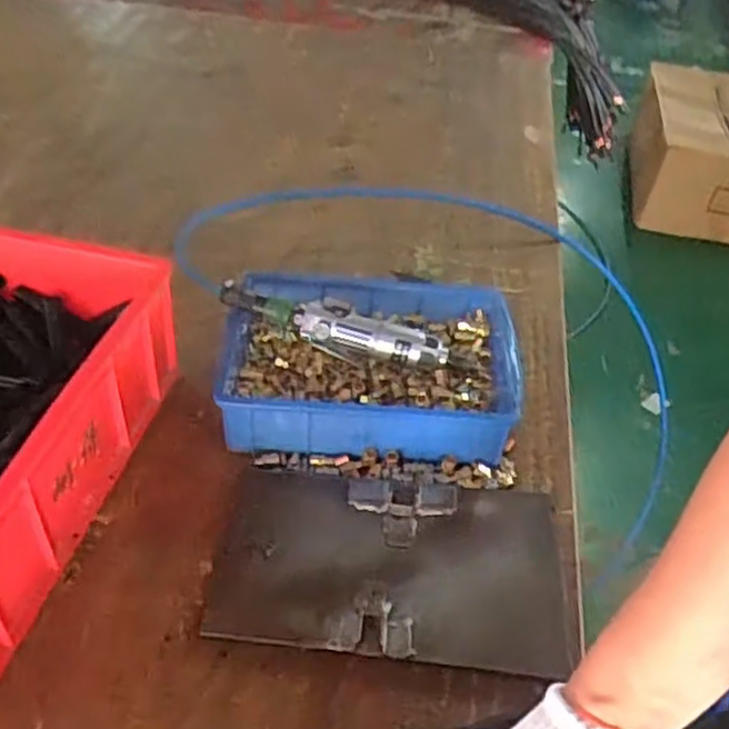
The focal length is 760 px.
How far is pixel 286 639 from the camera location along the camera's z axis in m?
0.61

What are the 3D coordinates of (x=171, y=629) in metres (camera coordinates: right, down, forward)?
(-0.161, 0.221, 0.636)

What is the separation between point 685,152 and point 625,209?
1.690 ft

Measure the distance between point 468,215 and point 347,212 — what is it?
17.2 cm

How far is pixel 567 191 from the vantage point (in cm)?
260.3

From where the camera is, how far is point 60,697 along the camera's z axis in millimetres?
585

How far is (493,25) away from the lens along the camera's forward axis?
5.562 ft

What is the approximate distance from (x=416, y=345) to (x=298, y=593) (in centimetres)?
27.9

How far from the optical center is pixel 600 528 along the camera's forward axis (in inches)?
63.30

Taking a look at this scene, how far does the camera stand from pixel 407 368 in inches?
31.46

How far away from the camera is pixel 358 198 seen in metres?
1.06

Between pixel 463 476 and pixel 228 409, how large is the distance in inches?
9.36

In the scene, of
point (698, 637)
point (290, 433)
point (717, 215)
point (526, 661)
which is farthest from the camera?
point (717, 215)

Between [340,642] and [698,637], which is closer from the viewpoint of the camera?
[698,637]

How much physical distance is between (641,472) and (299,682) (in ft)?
4.43

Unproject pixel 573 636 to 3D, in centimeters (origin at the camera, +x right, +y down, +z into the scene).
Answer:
(17.4, 22.6, 63.3)

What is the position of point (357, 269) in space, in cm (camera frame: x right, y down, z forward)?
(-1.0, -13.0, 104.5)

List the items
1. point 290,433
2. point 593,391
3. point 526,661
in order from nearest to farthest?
point 526,661, point 290,433, point 593,391

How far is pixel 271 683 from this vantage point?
0.59 meters

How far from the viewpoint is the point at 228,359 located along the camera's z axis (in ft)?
2.79

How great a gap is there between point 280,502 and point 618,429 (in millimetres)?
1375

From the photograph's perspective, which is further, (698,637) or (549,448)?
(549,448)

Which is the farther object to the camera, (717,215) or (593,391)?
(717,215)
